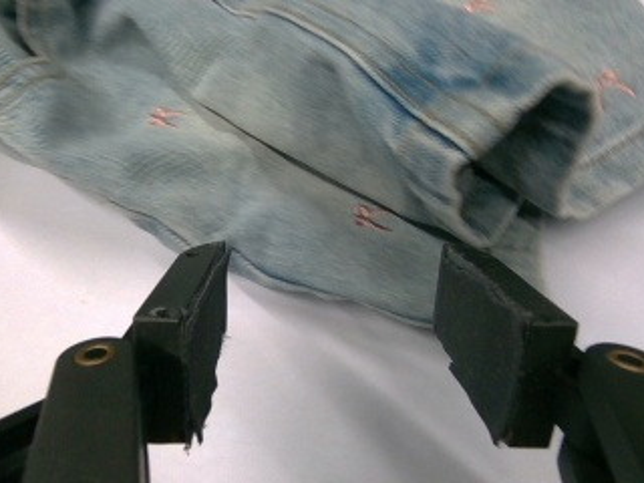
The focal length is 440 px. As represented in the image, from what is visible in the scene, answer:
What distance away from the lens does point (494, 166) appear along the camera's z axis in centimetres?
15.6

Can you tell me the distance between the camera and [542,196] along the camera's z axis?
14.9cm

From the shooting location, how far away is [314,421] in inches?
5.50

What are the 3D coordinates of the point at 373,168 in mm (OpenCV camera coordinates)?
(19, -27, 164)

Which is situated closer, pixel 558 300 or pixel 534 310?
pixel 534 310

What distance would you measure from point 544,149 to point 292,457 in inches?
4.83

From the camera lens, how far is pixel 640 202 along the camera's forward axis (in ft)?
0.584

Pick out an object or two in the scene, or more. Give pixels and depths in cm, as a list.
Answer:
- shorts (316, 129): 16.7 cm

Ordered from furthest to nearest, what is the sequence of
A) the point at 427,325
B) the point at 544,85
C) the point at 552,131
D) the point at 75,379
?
the point at 427,325
the point at 552,131
the point at 544,85
the point at 75,379

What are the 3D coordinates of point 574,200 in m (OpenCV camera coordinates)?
(0.087, -0.014, 0.158)

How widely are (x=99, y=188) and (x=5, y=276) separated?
56 millimetres

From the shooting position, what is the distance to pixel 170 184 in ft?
0.582

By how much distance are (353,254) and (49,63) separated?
14.4 centimetres

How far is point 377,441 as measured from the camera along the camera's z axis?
5.35 inches

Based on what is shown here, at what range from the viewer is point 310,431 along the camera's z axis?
0.138 metres

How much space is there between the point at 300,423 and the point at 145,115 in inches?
5.76

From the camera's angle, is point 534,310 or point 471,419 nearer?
point 534,310

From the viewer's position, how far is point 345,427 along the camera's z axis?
13.8 centimetres
